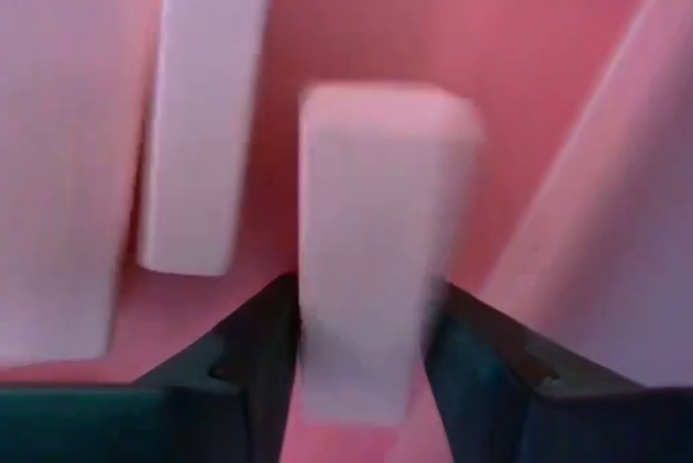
Right now, the pink block seen at (380, 242) is 3.0cm from the gripper tips.
